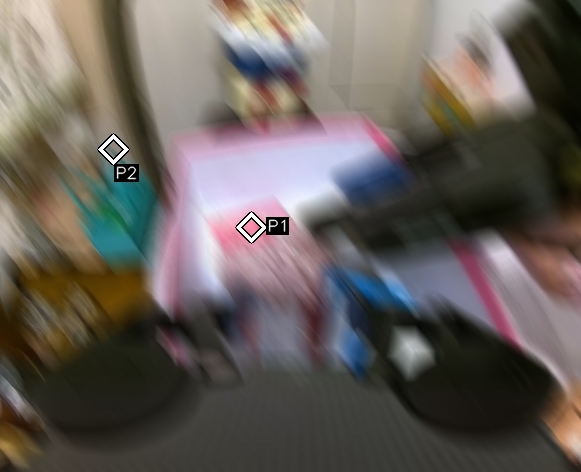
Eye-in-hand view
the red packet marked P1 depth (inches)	12.0
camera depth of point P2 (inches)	36.3
